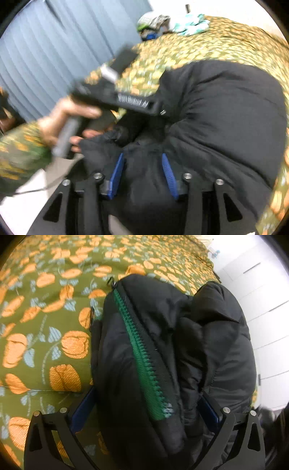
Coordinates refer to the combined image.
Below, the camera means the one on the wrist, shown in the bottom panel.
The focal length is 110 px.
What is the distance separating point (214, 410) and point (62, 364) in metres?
0.142

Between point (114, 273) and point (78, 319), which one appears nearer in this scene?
point (78, 319)

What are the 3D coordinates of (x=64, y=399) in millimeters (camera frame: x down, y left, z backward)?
(49, 88, -94)

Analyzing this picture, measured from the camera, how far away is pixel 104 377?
87 mm

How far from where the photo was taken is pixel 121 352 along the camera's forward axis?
0.297ft

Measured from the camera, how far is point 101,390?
8.8 cm

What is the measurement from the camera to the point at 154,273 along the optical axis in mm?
224

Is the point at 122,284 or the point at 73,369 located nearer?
the point at 73,369

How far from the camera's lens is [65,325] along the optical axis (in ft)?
0.336

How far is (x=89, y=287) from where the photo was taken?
140mm

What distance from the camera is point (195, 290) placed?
317 millimetres

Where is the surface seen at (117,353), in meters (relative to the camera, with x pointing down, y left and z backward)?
(-0.002, 0.021, -0.090)

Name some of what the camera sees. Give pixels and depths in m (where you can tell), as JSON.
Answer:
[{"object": "black puffer jacket", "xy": [208, 347]}, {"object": "green zipper", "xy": [144, 361], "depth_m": 0.085}]

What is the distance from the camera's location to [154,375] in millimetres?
79

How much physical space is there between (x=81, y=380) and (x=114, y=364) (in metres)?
0.046

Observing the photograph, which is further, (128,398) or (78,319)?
(78,319)

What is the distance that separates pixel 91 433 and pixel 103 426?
27mm

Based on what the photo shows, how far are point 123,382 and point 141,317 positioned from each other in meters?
0.064
